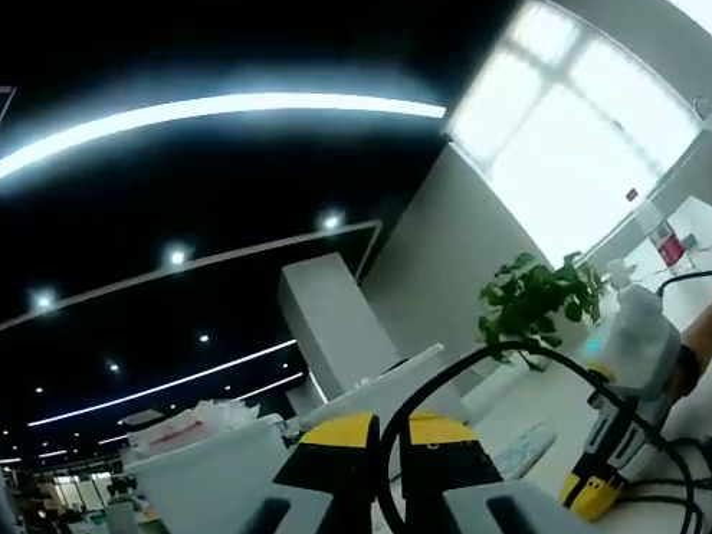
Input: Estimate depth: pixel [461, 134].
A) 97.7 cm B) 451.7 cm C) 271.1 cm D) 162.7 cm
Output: C)
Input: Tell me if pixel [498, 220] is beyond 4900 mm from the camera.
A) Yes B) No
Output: B)
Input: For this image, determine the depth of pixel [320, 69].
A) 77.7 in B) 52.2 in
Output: A)
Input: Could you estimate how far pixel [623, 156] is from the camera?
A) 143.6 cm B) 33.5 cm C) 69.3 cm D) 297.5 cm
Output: A)
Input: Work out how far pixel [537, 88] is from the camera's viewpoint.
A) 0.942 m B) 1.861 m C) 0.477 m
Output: B)
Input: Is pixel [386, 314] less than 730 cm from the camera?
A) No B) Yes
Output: B)
